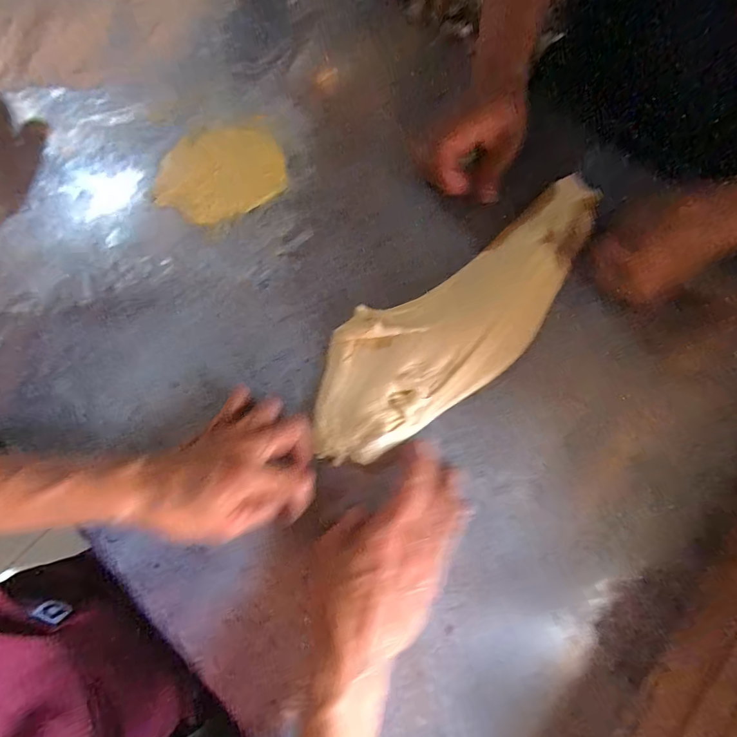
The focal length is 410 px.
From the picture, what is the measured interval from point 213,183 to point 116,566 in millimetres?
356

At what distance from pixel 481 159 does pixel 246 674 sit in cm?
48.0

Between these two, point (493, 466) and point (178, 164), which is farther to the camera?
point (178, 164)

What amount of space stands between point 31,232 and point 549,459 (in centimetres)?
52.7

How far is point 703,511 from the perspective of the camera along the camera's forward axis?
324 mm

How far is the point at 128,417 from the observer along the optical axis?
34.5cm

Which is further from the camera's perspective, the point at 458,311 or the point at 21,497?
the point at 458,311

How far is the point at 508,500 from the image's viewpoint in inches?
13.15

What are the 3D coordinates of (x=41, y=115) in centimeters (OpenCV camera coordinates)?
(-35.8, -27.7, 44.4)

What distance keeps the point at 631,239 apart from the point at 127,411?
0.49 m

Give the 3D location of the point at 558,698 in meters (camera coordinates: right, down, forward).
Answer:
(0.139, 0.241, 0.296)

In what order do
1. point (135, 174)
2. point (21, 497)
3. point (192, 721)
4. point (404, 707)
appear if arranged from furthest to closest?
1. point (135, 174)
2. point (192, 721)
3. point (404, 707)
4. point (21, 497)

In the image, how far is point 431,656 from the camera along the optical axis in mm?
296

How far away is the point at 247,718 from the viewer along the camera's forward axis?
0.28 meters

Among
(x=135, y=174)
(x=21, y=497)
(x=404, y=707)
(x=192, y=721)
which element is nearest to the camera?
(x=21, y=497)

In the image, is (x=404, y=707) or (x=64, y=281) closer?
(x=404, y=707)

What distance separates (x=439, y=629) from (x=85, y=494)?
0.879 feet

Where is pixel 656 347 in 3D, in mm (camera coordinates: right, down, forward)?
(265, -19, 372)

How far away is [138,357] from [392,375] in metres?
0.23

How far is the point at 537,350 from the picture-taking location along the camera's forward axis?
372 mm

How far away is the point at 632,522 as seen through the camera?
12.98 inches

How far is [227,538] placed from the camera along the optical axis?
29.6 centimetres

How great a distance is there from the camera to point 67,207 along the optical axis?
16.00 inches
